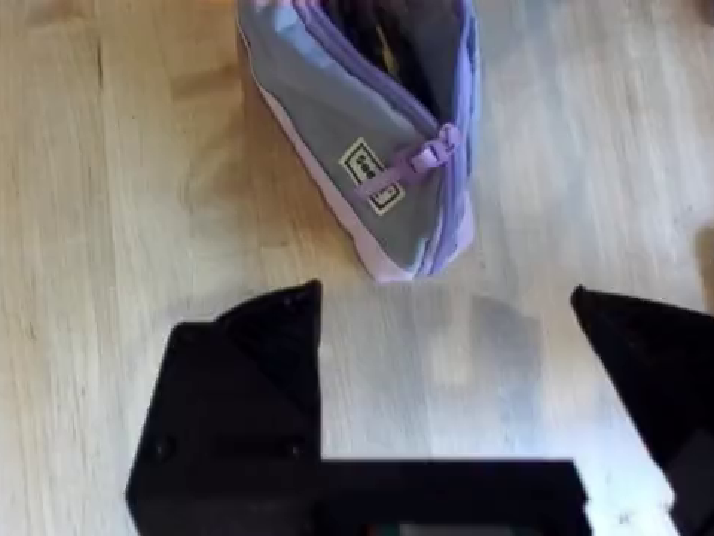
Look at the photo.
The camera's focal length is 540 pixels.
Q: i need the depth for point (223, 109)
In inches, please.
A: 14 in
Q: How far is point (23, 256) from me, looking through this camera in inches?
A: 13 in
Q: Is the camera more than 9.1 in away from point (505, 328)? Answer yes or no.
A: yes
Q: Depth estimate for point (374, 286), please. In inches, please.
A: 14 in
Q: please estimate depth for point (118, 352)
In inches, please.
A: 13 in
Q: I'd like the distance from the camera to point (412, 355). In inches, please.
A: 13 in
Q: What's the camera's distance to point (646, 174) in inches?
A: 14 in
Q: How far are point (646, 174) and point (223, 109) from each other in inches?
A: 11 in
